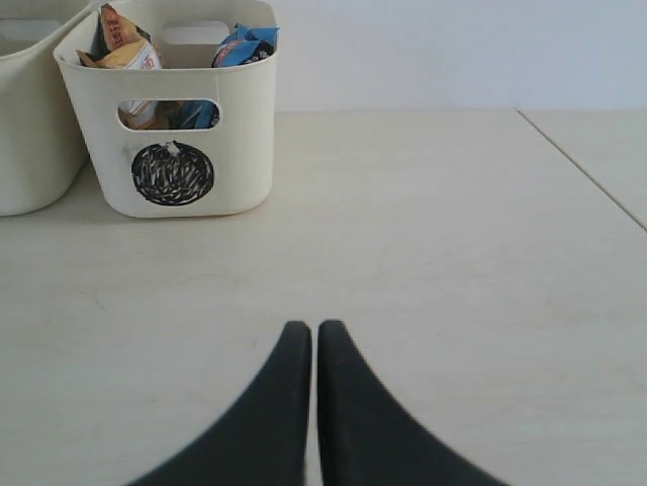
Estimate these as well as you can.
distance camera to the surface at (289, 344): 10.2 centimeters.
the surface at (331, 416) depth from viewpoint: 8.1 centimeters.
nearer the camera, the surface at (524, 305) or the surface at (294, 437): The surface at (294, 437).
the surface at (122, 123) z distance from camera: 40.9 centimeters.
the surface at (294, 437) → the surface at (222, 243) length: 37.8 centimeters.
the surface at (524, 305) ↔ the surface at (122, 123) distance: 35.0 centimeters.
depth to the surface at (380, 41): 63.3 centimeters.
